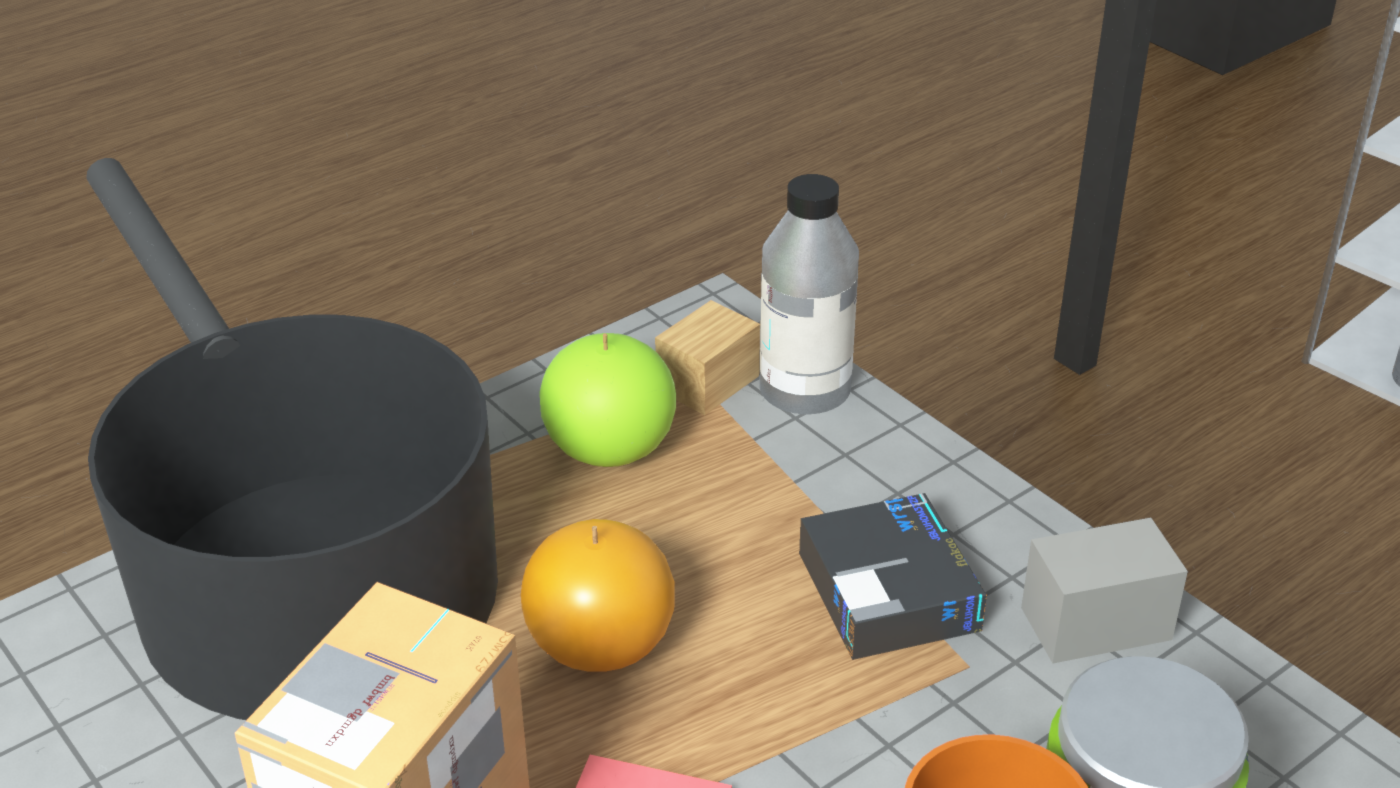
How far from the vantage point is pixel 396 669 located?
0.730 m

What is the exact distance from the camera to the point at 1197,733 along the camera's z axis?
77.5cm

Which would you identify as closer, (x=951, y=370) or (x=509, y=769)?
(x=509, y=769)

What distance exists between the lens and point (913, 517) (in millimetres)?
991

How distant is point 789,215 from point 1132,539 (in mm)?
273

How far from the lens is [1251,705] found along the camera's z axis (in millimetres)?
919

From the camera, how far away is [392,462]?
41.23 inches

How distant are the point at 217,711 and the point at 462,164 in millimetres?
2011

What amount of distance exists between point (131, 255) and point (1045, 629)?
2.012 meters

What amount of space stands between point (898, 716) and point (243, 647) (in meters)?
0.328

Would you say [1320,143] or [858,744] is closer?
[858,744]

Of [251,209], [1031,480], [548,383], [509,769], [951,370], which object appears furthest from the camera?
[251,209]

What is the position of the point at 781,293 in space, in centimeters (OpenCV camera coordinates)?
(4.8, -5.9, 106.1)

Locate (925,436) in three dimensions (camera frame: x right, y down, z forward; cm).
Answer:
(13.7, 2.6, 109.2)

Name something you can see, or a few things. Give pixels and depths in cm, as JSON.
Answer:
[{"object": "block", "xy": [1102, 589], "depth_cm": 91.7}, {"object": "box", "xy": [891, 576], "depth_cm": 95.3}]

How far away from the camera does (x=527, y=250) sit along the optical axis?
265.5 cm

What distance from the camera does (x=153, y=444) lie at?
97.3 centimetres

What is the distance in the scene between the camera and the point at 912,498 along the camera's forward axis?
1003 millimetres
